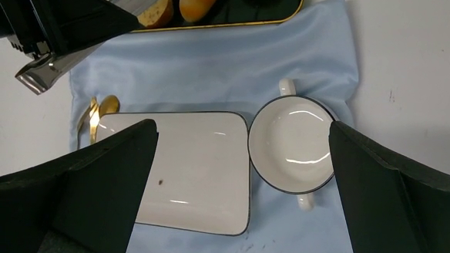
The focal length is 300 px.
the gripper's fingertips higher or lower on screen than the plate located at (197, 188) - higher
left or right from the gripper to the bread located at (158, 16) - left
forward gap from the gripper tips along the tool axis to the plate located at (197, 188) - 0.08 meters
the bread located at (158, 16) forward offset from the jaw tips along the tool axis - 0.28 meters
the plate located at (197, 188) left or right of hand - left
